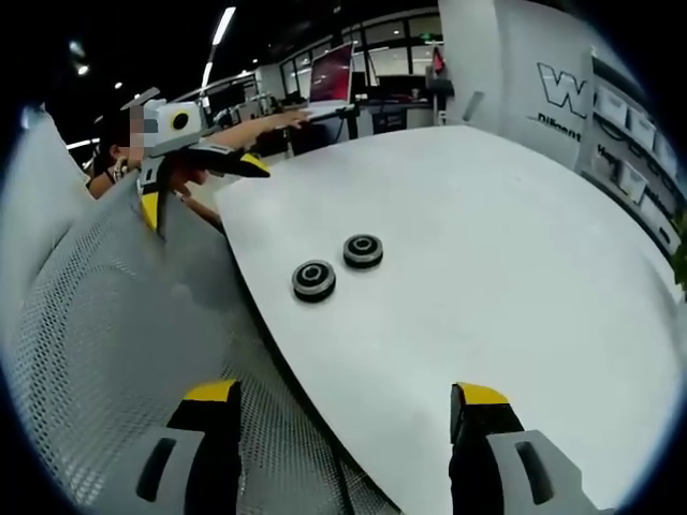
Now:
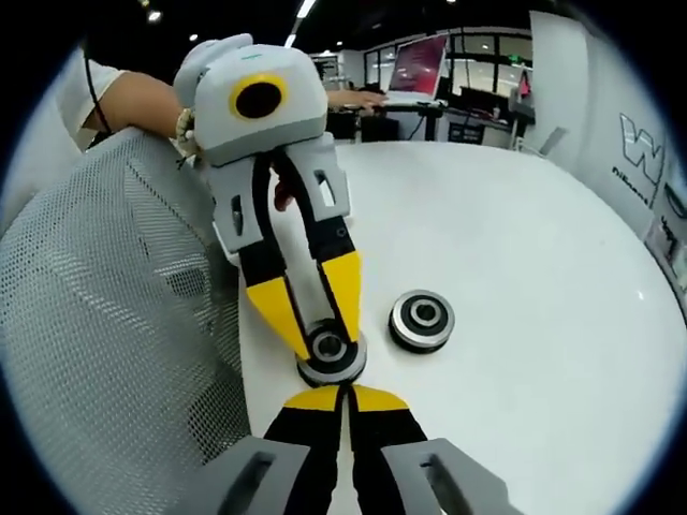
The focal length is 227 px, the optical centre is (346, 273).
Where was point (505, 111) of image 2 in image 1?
[423, 89]
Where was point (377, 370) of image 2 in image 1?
[344, 284]
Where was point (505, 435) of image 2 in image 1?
[445, 302]
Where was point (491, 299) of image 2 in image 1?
[410, 232]
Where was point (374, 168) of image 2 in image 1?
[311, 173]
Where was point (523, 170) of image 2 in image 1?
[438, 140]
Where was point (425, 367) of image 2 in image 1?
[374, 275]
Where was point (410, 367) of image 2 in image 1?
[364, 277]
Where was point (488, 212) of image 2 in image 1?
[403, 181]
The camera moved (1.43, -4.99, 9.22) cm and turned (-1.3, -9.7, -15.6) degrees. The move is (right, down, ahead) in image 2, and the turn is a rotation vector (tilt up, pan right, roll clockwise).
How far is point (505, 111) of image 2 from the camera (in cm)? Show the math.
Match in image 1: (423, 89)
Lens distortion: too large to triangulate
Depth by eye ≈ 142.7 cm
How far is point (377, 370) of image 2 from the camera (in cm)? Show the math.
Match in image 1: (344, 284)
Lens distortion: too large to triangulate
Depth by eye ≈ 13.1 cm
